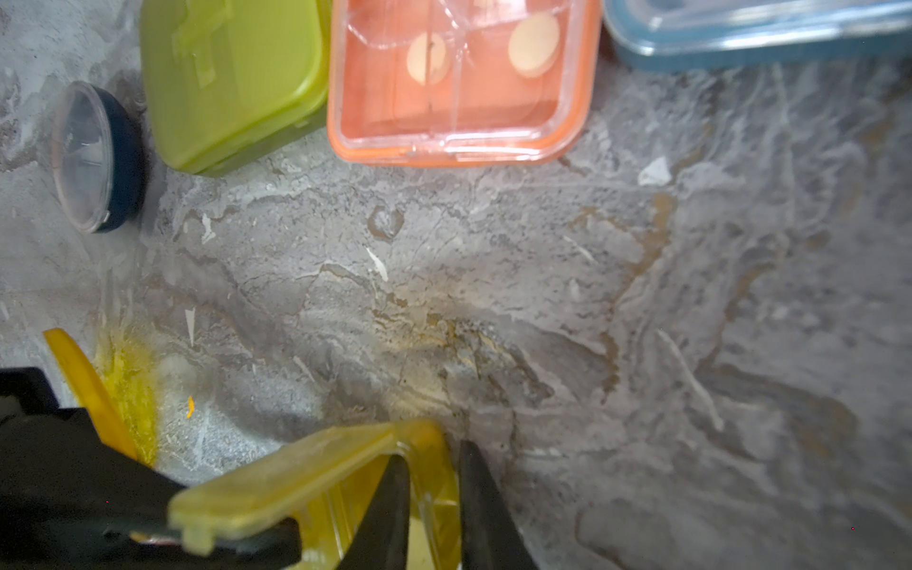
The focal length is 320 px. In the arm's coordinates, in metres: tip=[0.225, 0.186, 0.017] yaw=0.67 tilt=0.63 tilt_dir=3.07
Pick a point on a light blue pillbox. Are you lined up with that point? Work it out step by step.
Light blue pillbox: at (740, 34)
Going straight down, the gripper lands at: (440, 462)
Offset right in the picture: about 0.061 m
Offset up in the picture: about 0.090 m
Picture right, in the arm's axes = (cos(yaw), sin(yaw)) = (cos(0.67), sin(0.67)) = (0.784, 0.621)
Picture up, in the arm's axes = (-sin(yaw), cos(yaw)) = (-0.621, 0.784)
Move = offset right * picture right + offset up * picture up = 0.061 * (0.784, 0.621) + 0.090 * (-0.621, 0.784) = (-0.008, 0.108) m
Goal = tip + move = (0.225, 0.186) + (-0.008, 0.108) = (0.217, 0.294) m
Distance to move = sqrt((-0.008)^2 + 0.108^2) = 0.108 m
Lined up (within 0.02 m)? 0.108 >= 0.02, so no
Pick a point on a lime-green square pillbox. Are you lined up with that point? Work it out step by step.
Lime-green square pillbox: at (232, 83)
Going straight down, the gripper lands at: (440, 462)
Offset right in the picture: about -0.071 m
Offset up in the picture: about 0.111 m
Picture right, in the arm's axes = (cos(yaw), sin(yaw)) = (cos(0.67), sin(0.67)) = (0.784, 0.621)
Picture up, in the arm's axes = (-sin(yaw), cos(yaw)) = (-0.621, 0.784)
Move = offset right * picture right + offset up * picture up = -0.071 * (0.784, 0.621) + 0.111 * (-0.621, 0.784) = (-0.125, 0.043) m
Goal = tip + move = (0.225, 0.186) + (-0.125, 0.043) = (0.100, 0.229) m
Distance to move = sqrt((-0.125)^2 + 0.043^2) = 0.132 m
Lined up (within 0.02 m)? 0.132 >= 0.02, so no
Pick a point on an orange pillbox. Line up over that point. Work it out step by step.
Orange pillbox: at (459, 99)
Going straight down, the gripper lands at: (440, 462)
Offset right in the picture: about 0.009 m
Offset up in the picture: about 0.094 m
Picture right, in the arm's axes = (cos(yaw), sin(yaw)) = (cos(0.67), sin(0.67)) = (0.784, 0.621)
Picture up, in the arm's axes = (-sin(yaw), cos(yaw)) = (-0.621, 0.784)
Move = offset right * picture right + offset up * picture up = 0.009 * (0.784, 0.621) + 0.094 * (-0.621, 0.784) = (-0.051, 0.079) m
Goal = tip + move = (0.225, 0.186) + (-0.051, 0.079) = (0.174, 0.265) m
Distance to move = sqrt((-0.051)^2 + 0.079^2) = 0.094 m
Lined up to begin with (within 0.02 m)? 0.094 >= 0.02, so no
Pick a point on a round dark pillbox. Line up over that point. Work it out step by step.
Round dark pillbox: at (94, 158)
Going straight down, the gripper lands at: (440, 462)
Offset right in the picture: about -0.207 m
Offset up in the picture: about 0.108 m
Picture right, in the arm's axes = (cos(yaw), sin(yaw)) = (cos(0.67), sin(0.67)) = (0.784, 0.621)
Picture up, in the arm's axes = (-sin(yaw), cos(yaw)) = (-0.621, 0.784)
Move = offset right * picture right + offset up * picture up = -0.207 * (0.784, 0.621) + 0.108 * (-0.621, 0.784) = (-0.229, -0.044) m
Goal = tip + move = (0.225, 0.186) + (-0.229, -0.044) = (-0.004, 0.142) m
Distance to move = sqrt((-0.229)^2 + (-0.044)^2) = 0.233 m
Lined up to begin with (within 0.02 m)? 0.233 >= 0.02, so no
